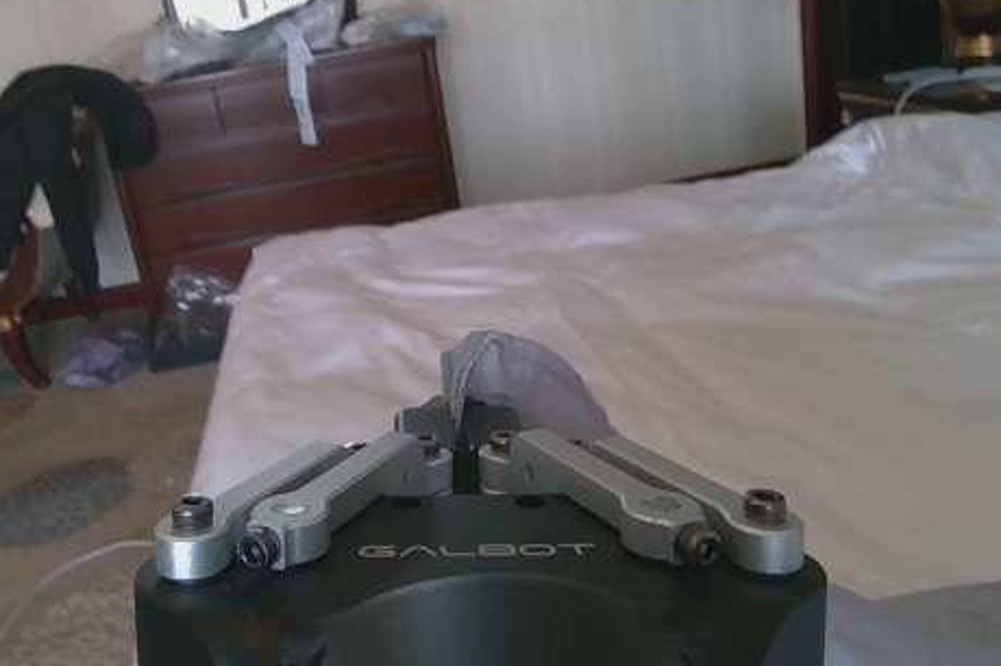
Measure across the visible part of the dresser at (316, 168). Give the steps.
Physical span: about 115.5 cm
Edge pixels: (124, 205), (449, 144)
Span in the image = sqrt((449 - 124)^2 + (205 - 144)^2) = 331 px
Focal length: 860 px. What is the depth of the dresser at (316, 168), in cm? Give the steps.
Depth = focal length * physical span / span in the image = 860 * 115.5 / 331 = 300.1 cm
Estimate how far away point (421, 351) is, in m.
1.019
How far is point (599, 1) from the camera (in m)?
3.448
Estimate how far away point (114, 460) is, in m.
2.222
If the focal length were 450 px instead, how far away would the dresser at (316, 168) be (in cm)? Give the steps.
Depth = focal length * physical span / span in the image = 450 * 115.5 / 331 = 157.0 cm
